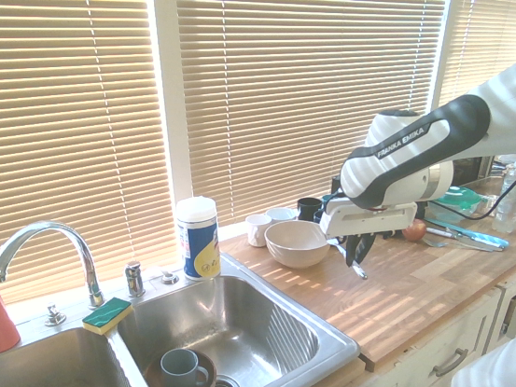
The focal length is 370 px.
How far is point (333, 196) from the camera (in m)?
0.723
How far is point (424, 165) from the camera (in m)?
0.480
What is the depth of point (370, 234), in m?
0.787
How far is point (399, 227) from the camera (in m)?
0.780
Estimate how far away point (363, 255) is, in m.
0.818
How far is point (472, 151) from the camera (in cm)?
43.7
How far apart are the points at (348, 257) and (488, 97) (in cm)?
47.5
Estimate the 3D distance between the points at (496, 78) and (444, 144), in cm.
8.3
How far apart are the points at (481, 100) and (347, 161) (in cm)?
20.8
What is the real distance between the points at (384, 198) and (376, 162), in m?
0.064
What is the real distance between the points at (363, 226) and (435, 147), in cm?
32.1
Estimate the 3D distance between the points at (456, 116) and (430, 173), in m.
0.161
